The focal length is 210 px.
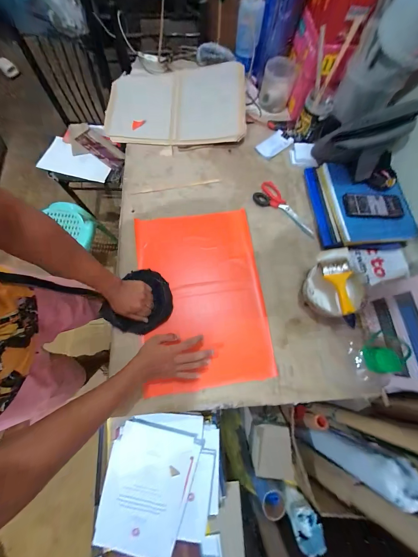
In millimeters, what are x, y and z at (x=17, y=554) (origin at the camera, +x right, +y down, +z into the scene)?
(-855, 1232, 951)

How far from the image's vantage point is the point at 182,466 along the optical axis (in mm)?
602

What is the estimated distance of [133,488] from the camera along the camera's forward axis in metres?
0.595

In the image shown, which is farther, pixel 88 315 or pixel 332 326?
pixel 88 315

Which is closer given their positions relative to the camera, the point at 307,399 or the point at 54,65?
the point at 307,399

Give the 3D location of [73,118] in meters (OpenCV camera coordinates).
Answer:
(-0.781, -0.919, 1.227)

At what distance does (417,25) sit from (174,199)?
2.134ft

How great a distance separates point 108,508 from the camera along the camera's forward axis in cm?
58.5

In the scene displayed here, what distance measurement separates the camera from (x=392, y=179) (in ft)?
2.076

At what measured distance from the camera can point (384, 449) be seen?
0.545 metres

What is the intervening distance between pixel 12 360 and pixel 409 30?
1.080 m

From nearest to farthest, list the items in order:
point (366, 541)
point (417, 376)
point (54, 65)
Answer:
1. point (417, 376)
2. point (366, 541)
3. point (54, 65)

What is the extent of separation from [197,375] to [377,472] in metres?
0.497

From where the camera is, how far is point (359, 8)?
0.537 metres

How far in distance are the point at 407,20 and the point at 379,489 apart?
1.067m

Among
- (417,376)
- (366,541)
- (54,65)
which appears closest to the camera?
(417,376)

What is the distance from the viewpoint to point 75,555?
997mm

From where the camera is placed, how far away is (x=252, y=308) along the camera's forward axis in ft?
1.918

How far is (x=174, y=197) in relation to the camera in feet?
2.237

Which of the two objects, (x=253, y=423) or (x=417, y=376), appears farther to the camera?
(x=253, y=423)

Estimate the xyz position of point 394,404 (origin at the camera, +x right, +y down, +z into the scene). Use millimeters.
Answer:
(469, 318, 539)

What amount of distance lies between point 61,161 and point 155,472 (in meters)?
1.407

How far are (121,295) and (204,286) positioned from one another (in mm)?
217
